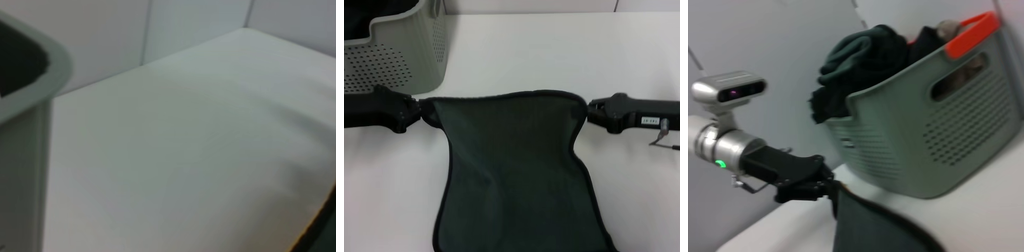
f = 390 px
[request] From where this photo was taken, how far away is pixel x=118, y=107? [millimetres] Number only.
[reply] 502
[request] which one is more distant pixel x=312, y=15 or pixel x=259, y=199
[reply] pixel x=312, y=15
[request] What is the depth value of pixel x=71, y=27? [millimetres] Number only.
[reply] 455
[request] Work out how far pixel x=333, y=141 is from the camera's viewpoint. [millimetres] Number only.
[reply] 529
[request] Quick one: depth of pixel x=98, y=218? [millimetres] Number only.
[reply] 344
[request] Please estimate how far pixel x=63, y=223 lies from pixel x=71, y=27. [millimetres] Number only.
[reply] 237
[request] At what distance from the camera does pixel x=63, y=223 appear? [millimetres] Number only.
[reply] 331
